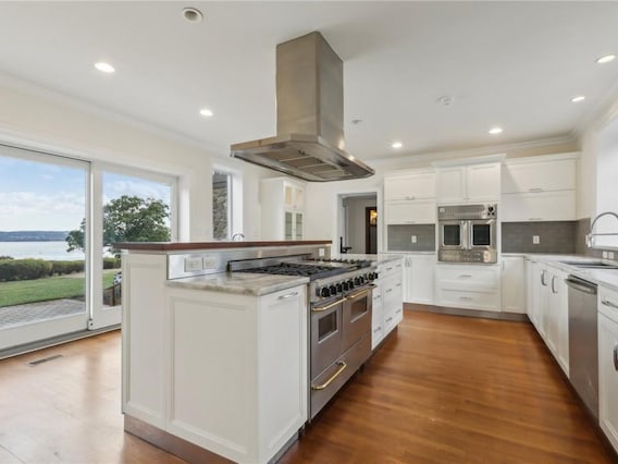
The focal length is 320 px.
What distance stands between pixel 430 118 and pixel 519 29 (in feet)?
5.42

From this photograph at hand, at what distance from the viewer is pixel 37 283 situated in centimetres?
320

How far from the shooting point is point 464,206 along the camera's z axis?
4722 millimetres

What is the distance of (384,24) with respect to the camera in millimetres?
2154

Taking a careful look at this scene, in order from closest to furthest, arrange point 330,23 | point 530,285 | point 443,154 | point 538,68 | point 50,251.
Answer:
point 330,23 → point 538,68 → point 50,251 → point 530,285 → point 443,154

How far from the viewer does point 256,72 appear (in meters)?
2.76

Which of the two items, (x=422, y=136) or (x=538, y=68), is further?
(x=422, y=136)

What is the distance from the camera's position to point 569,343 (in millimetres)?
2386

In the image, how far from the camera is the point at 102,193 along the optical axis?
3675 mm

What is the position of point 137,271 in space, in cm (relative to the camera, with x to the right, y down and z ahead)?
(-98, 23, 176)

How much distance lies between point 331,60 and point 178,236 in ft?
10.9

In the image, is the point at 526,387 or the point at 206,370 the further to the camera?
the point at 526,387

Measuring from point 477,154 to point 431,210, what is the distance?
1182 millimetres

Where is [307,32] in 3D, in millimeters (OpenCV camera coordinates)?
(-15, -1393, 2204)

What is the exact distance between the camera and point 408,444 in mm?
1782

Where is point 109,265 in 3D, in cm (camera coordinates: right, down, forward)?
(-245, 41, 377)

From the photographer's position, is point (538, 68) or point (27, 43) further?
point (538, 68)

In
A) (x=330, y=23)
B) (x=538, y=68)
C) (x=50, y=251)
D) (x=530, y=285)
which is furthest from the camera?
(x=530, y=285)

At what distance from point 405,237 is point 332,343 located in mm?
4017

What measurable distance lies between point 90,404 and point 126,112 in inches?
119

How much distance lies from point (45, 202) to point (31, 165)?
391mm

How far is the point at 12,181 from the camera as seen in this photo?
3023 mm

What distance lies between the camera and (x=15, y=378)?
2448 millimetres
